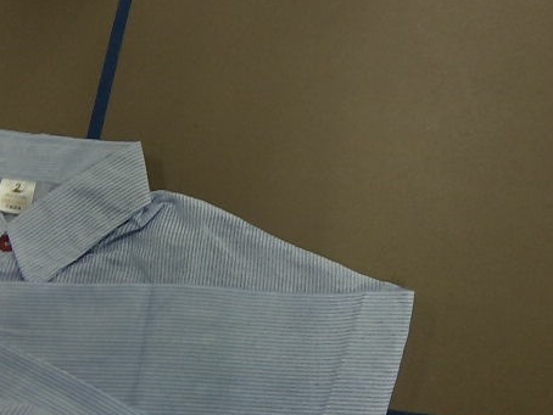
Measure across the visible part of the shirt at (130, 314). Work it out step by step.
True size ≈ 14.1 cm
Edges: (94, 386), (190, 197)
Size in pixels = sqrt((190 - 94)^2 + (386 - 197)^2) = 212 px
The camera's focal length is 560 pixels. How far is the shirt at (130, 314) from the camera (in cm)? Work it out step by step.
Distance from the camera = focal length * true size / size in pixels = 560 * 14.1 / 212 = 37.2 cm
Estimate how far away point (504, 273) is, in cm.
38.7
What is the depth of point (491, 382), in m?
0.368
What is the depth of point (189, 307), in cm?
37.5
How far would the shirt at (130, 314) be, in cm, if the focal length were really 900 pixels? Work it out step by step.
Distance from the camera = focal length * true size / size in pixels = 900 * 14.1 / 212 = 59.9 cm
